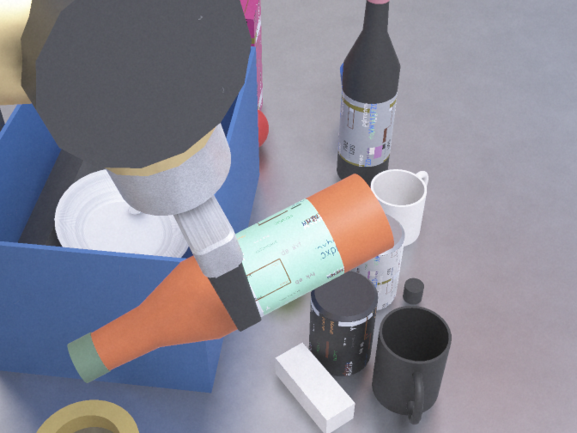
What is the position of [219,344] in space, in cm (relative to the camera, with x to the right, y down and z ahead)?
(-8.1, 15.1, 92.3)

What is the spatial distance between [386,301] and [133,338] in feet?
1.65

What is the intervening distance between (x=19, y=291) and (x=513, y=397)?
1.822 feet

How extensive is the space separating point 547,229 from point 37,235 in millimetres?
673

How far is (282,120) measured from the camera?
49.61 inches

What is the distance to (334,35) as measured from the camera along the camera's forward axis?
1444mm

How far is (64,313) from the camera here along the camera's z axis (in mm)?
822

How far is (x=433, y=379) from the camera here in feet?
2.74

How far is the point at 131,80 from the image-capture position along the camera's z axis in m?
0.32

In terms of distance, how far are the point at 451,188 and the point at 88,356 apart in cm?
73.9

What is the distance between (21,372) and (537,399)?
0.60 m

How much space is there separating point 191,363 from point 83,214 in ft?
0.68

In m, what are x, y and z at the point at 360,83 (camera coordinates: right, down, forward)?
(0.094, -0.173, 1.024)

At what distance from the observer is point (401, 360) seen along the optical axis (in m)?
0.81

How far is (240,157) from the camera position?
96.4cm

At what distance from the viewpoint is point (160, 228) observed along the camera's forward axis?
0.90m

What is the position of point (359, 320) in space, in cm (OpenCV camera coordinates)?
(7.6, 11.1, 83.9)

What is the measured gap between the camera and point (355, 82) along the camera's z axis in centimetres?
102.7
